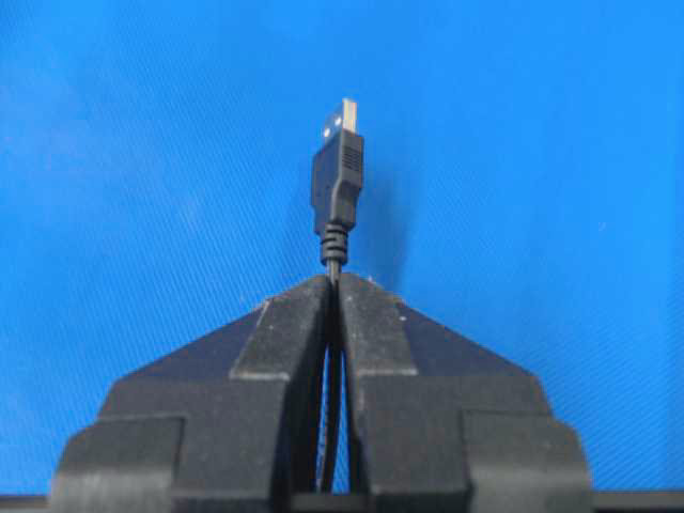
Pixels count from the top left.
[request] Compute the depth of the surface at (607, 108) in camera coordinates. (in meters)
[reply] ~0.211 m
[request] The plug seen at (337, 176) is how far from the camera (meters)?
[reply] ~0.150 m
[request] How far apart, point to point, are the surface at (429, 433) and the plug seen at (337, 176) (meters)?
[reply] ~0.080 m
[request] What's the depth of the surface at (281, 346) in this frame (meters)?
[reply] ~0.109 m
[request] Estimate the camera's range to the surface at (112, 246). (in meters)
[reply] ~0.185 m
